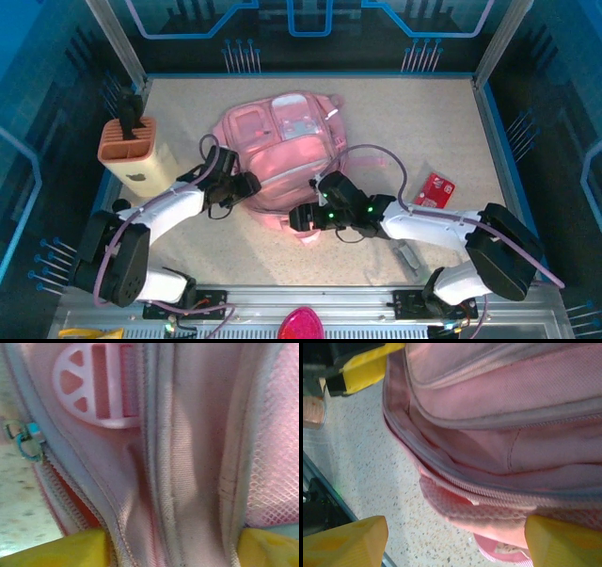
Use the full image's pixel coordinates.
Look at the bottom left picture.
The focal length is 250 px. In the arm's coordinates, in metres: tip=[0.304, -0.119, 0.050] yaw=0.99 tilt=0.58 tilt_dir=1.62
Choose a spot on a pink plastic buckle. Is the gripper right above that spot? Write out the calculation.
Pink plastic buckle: pixel (98, 381)
Spot straight below the gripper: (176, 541)
Gap right in the picture ≈ -0.023 m
Gap up in the picture ≈ 0.058 m
Picture right, in the arm's axes = (cos(yaw), sin(yaw)) = (cos(0.99), sin(0.99)) = (0.549, 0.836)
Picture up, in the arm's axes = (-sin(yaw), cos(yaw)) = (-0.836, 0.549)
Move = gap right × picture right + gap up × picture up = -0.023 × (0.549, 0.836) + 0.058 × (-0.836, 0.549) = (-0.061, 0.013) m
Target = tip + move = (0.304, -0.119) + (-0.061, 0.013) = (0.243, -0.106) m
Length of the move = √((-0.061)² + 0.013²) = 0.062 m
Lined up (within 0.02 m)? 0.062 ≥ 0.02, so no
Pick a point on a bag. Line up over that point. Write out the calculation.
Bag: pixel (186, 456)
Spot straight below the gripper: (176, 541)
Gap right in the picture ≈ 0.004 m
Gap up in the picture ≈ 0.031 m
Picture right, in the arm's axes = (cos(yaw), sin(yaw)) = (cos(0.99), sin(0.99)) = (0.549, 0.836)
Picture up, in the arm's axes = (-sin(yaw), cos(yaw)) = (-0.836, 0.549)
Move = gap right × picture right + gap up × picture up = 0.004 × (0.549, 0.836) + 0.031 × (-0.836, 0.549) = (-0.024, 0.020) m
Target = tip + move = (0.304, -0.119) + (-0.024, 0.020) = (0.280, -0.099) m
Length of the move = √((-0.024)² + 0.020²) = 0.031 m
Lined up before the move (within 0.02 m)? 0.031 ≥ 0.02, so no
